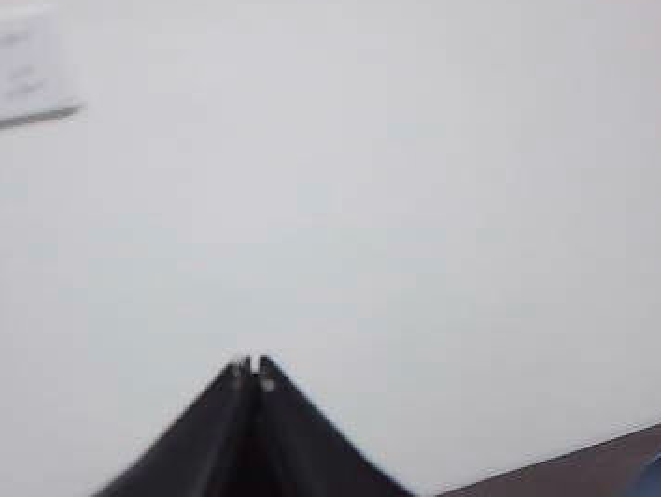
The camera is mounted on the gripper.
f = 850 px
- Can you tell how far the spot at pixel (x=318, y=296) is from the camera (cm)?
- roughly 86.1cm
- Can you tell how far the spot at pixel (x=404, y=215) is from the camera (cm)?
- roughly 87.4cm
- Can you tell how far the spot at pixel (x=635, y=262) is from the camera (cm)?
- roughly 97.2cm
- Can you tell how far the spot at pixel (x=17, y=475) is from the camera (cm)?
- roughly 79.7cm
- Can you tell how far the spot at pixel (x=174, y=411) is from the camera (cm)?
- roughly 83.7cm
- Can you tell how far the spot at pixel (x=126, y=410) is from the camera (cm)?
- roughly 82.0cm
